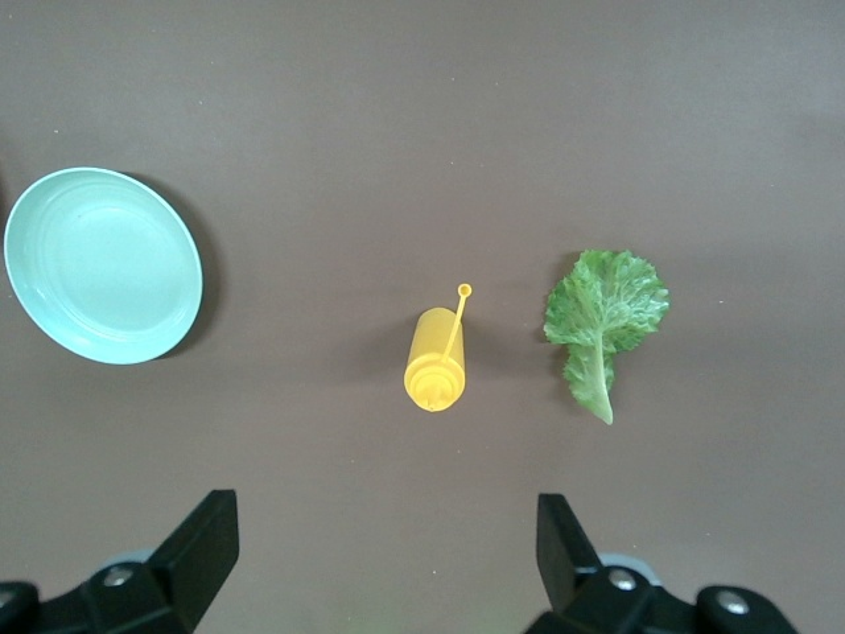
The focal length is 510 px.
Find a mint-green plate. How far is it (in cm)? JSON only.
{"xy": [103, 270], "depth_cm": 52.7}
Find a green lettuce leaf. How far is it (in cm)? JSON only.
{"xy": [611, 300], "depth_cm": 50.1}
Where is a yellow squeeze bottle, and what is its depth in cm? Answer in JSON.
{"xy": [436, 377], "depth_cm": 38.8}
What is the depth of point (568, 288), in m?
0.507
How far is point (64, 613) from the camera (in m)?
0.100
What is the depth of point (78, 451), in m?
0.598
